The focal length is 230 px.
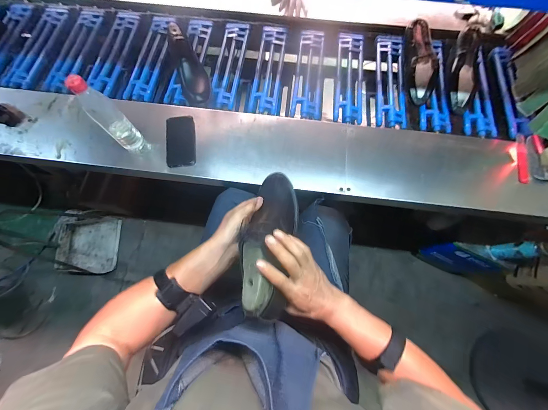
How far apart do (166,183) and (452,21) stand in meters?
1.561

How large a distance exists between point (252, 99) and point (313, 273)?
0.665m

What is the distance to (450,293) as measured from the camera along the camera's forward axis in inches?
53.06

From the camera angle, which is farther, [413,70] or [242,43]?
[242,43]

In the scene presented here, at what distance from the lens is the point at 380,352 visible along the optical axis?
346 mm

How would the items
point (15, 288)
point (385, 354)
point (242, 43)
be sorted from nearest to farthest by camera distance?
point (385, 354), point (242, 43), point (15, 288)

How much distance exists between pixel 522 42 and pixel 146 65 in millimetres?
1413

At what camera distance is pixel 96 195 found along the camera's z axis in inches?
53.12

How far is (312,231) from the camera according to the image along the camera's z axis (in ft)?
1.904

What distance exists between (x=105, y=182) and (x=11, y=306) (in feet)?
3.016

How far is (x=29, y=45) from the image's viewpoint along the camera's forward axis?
2.955ft

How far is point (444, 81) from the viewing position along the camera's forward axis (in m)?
0.831

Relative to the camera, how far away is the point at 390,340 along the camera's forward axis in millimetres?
355

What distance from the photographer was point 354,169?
0.685m

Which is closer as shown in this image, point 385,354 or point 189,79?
point 385,354

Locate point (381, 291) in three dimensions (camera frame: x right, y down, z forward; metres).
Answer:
(0.622, 0.497, 1.328)

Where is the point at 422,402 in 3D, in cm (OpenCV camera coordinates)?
(19.0, 25.4, 29.6)

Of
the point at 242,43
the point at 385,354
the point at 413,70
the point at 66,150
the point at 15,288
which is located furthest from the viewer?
the point at 15,288

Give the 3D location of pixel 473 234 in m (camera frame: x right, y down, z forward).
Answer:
(0.884, 0.133, 1.022)

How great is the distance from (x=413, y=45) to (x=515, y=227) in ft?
2.674

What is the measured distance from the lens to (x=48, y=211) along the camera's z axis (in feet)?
5.093

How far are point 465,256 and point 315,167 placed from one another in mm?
953
